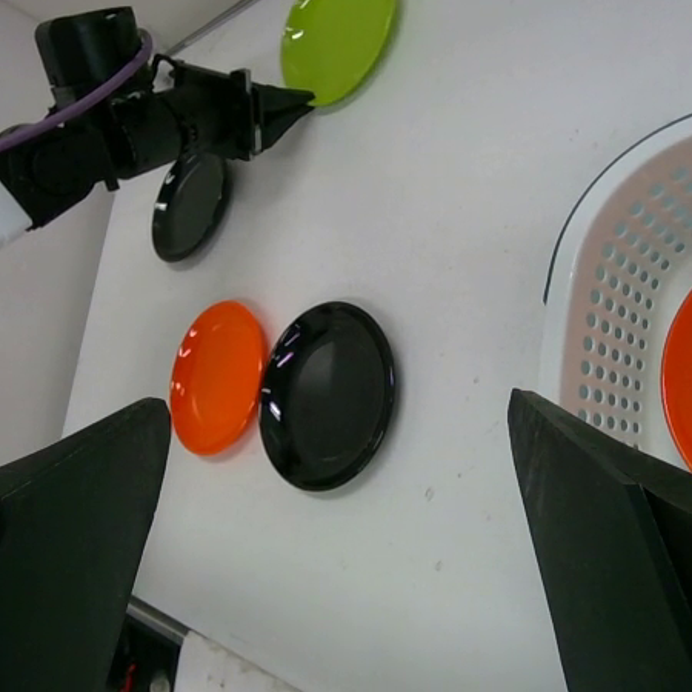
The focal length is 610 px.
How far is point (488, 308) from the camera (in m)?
0.41
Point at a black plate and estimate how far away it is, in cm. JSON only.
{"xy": [328, 386], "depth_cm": 48.8}
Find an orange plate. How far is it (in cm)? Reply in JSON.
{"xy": [222, 355], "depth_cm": 60.1}
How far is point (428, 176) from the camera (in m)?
0.47
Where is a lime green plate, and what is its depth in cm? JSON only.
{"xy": [342, 17], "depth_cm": 59.4}
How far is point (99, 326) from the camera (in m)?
0.83
